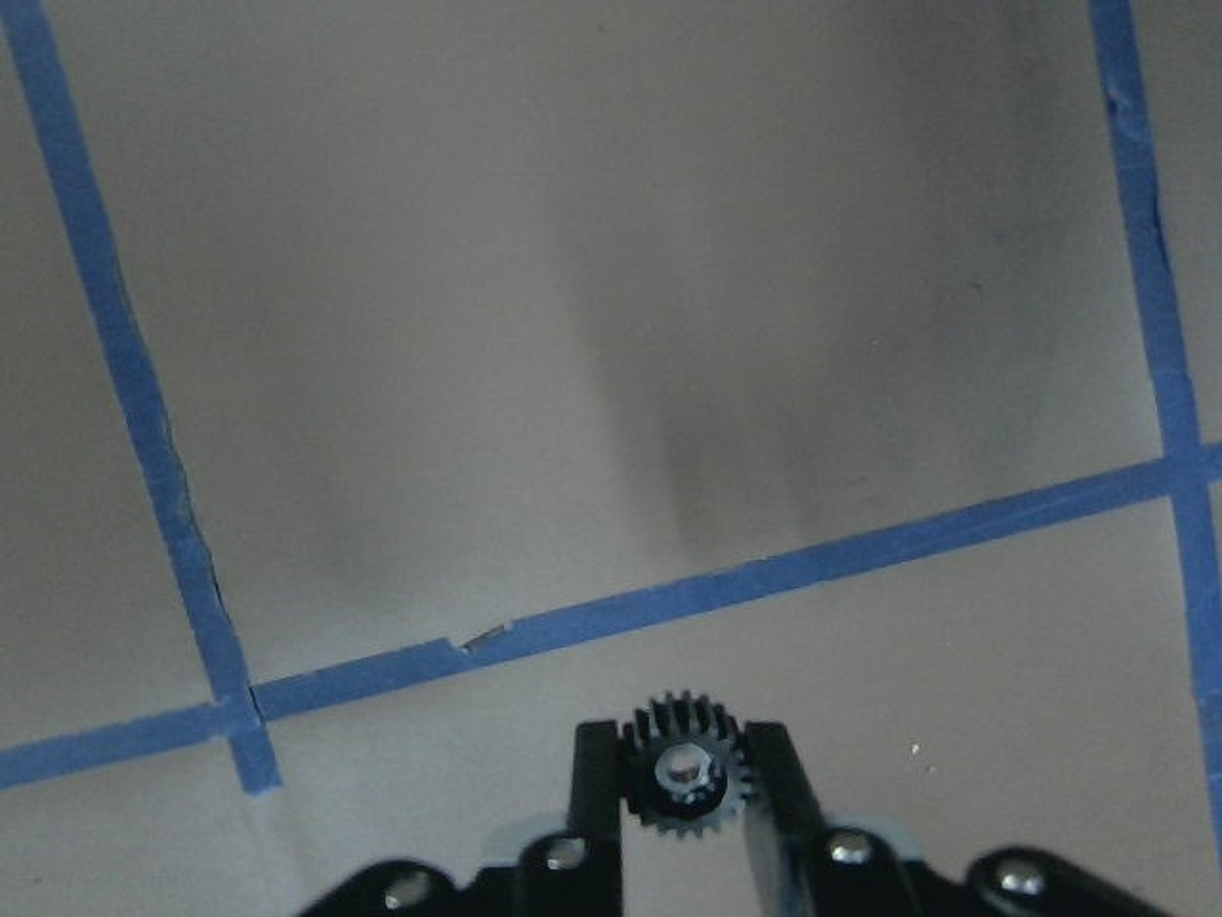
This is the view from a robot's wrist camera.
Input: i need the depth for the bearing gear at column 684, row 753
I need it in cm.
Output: approximately 13.9 cm
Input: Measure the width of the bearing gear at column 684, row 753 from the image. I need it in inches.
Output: approximately 0.8 in
